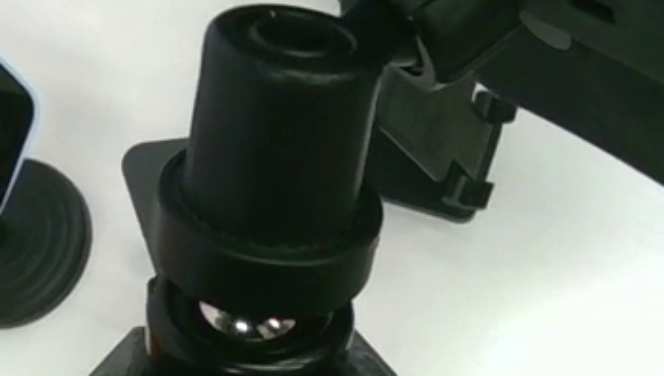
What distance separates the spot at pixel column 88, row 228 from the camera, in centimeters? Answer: Roughly 50.8 cm from the viewpoint.
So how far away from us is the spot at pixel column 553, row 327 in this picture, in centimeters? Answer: Approximately 47.0 cm.
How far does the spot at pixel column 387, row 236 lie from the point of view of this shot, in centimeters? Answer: The camera is 49.5 cm from the spot at pixel column 387, row 236.
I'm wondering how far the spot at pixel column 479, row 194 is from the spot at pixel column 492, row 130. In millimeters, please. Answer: About 46 mm, straight-line.
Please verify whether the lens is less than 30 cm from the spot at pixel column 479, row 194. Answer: no
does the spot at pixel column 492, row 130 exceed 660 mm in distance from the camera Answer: no
